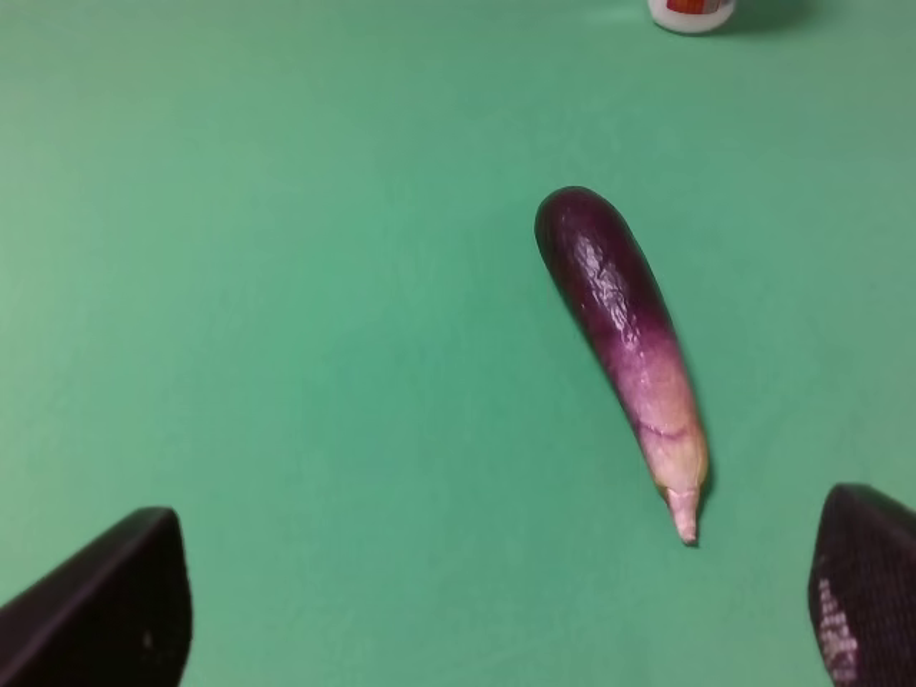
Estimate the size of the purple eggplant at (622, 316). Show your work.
Real size: about 12.4 cm
Edges: (560, 191), (704, 481)
Size in the image = sqrt((704 - 560)^2 + (481 - 191)^2) = 324 px
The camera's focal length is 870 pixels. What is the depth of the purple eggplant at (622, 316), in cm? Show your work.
Depth = focal length * real size / size in the image = 870 * 12.4 / 324 = 33.3 cm
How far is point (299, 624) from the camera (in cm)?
29.5
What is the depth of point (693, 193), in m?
0.41
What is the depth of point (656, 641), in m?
0.29
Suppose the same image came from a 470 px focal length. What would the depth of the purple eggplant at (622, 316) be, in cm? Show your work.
Depth = focal length * real size / size in the image = 470 * 12.4 / 324 = 18.0 cm
